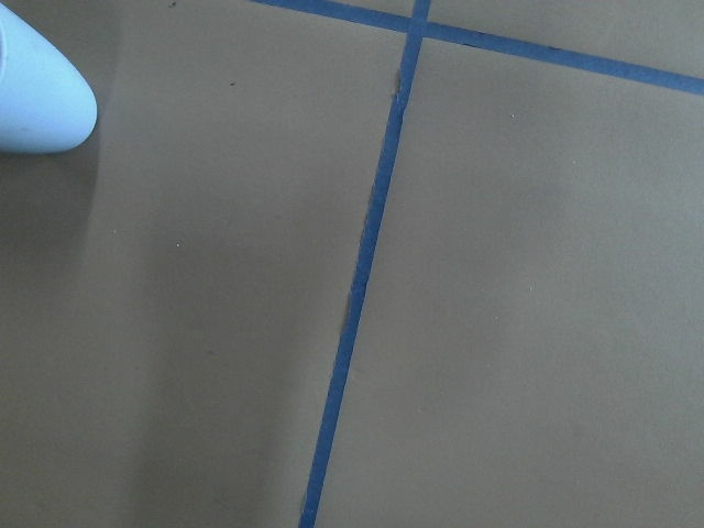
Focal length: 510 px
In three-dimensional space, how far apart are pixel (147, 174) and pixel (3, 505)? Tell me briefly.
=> The distance is about 24.6 cm.
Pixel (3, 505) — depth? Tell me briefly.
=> Depth: 34.4 cm.
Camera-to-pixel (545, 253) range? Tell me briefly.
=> 33.0 cm, roughly.
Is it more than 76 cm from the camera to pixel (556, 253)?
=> no
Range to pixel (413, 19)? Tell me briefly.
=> 32.8 cm.
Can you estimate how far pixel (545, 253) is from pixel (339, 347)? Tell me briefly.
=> Roughly 14.7 cm.
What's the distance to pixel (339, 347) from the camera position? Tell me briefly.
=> Approximately 33.5 cm.
